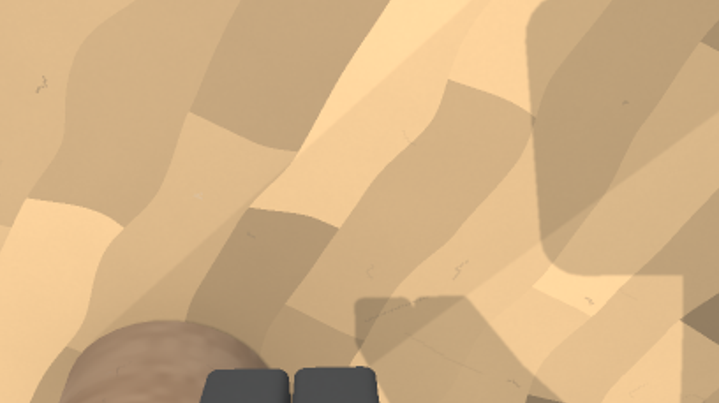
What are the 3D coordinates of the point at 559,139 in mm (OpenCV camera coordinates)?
(34, -10, 160)

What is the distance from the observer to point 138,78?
0.153m

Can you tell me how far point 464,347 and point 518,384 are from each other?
0.050ft

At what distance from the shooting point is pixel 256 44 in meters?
0.150

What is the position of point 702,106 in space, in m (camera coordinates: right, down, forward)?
(0.057, -0.016, 0.157)

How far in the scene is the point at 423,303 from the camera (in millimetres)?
179

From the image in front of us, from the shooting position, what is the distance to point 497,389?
191 mm

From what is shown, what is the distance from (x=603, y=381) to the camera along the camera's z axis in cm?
19.0

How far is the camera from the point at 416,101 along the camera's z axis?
0.156m

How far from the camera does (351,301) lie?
178 mm

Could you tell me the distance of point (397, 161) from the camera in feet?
0.532

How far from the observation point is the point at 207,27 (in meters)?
0.149

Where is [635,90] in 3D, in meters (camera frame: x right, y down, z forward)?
(0.045, -0.018, 0.156)
